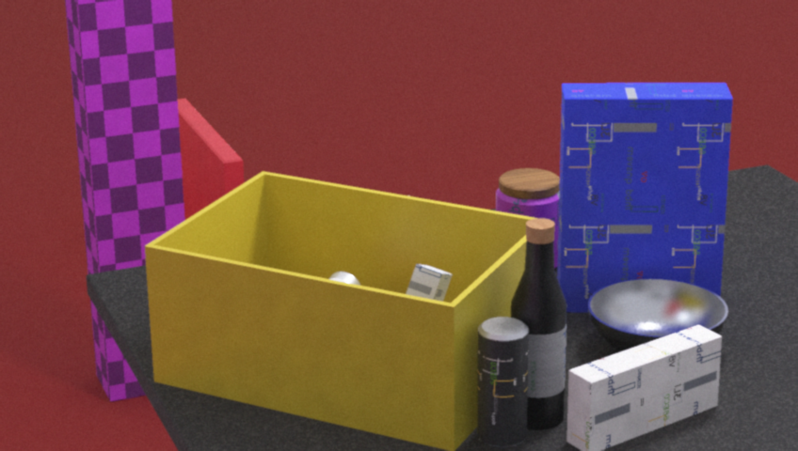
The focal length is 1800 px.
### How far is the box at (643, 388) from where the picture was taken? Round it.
1.9 meters

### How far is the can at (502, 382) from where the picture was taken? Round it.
1.9 meters

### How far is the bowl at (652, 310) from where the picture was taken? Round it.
2.2 meters

